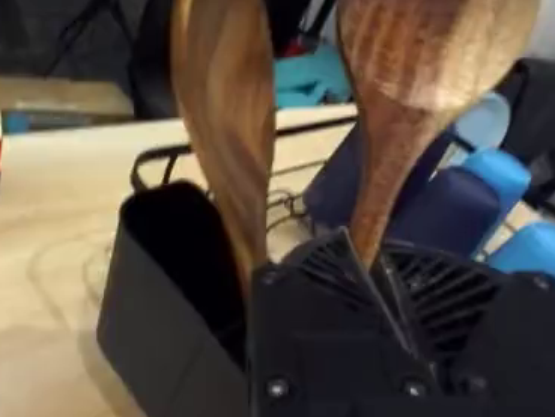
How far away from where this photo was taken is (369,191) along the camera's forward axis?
19.9 centimetres

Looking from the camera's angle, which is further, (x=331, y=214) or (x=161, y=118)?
(x=161, y=118)

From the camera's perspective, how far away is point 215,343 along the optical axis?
0.219m

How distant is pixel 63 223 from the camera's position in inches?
15.76

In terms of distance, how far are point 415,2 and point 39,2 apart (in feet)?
10.140

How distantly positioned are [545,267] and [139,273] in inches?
12.36

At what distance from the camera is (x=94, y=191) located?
441 mm

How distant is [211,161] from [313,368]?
4.65 inches

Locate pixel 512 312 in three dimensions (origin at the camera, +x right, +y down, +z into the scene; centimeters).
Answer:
(6.1, 2.7, 14.9)

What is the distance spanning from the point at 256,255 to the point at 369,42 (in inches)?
3.93

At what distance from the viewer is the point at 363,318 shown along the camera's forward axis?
0.139 metres

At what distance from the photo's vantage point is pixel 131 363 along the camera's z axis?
27.2 cm

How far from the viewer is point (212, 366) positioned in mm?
224

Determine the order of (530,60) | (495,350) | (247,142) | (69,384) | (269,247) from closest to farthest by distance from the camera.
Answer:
(495,350)
(247,142)
(69,384)
(269,247)
(530,60)

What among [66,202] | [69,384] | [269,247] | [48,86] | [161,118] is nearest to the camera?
[69,384]

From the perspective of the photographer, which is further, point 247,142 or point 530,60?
point 530,60

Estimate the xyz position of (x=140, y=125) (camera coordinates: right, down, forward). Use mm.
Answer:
(-139, -84, 545)

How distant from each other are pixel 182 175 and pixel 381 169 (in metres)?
0.343

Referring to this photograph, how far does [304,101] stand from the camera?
2.177 metres

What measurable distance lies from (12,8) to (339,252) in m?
2.983

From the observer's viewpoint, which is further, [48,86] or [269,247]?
[48,86]

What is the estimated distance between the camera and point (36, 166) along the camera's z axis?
434mm

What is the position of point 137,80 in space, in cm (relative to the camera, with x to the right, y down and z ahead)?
(-45.0, -41.1, 172.7)
